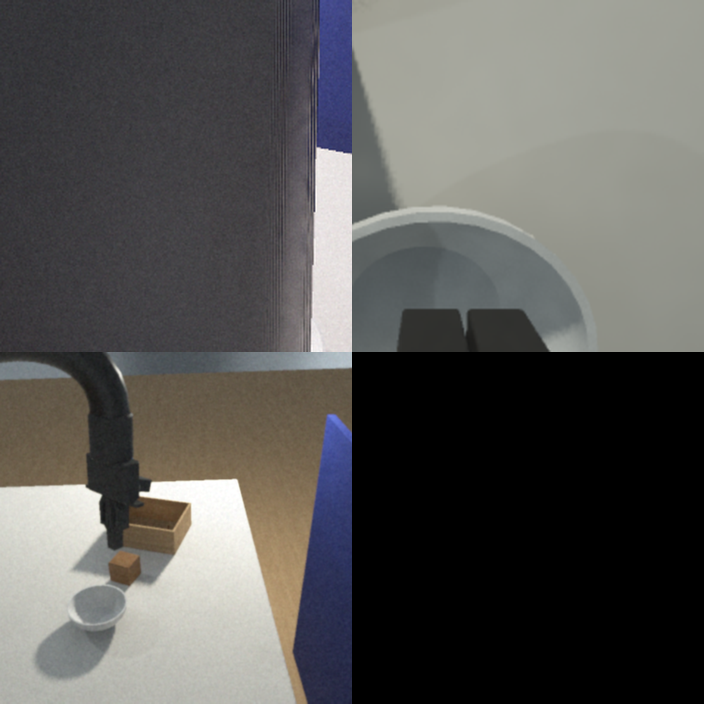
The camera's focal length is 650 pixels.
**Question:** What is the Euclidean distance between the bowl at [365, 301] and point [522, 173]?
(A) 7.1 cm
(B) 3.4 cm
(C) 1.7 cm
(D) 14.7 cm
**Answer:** (A) 7.1 cm

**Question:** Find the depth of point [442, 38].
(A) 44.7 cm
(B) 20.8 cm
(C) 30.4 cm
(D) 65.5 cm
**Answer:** (B) 20.8 cm

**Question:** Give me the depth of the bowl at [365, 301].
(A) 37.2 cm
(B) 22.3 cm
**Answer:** (B) 22.3 cm

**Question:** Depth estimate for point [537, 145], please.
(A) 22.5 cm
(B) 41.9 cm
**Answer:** (A) 22.5 cm

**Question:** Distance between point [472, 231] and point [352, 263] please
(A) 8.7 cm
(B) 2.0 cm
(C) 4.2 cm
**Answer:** (C) 4.2 cm

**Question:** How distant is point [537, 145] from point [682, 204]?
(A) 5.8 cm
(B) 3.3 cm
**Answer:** (A) 5.8 cm

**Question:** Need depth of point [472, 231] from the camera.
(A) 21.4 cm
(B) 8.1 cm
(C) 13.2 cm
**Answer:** (A) 21.4 cm

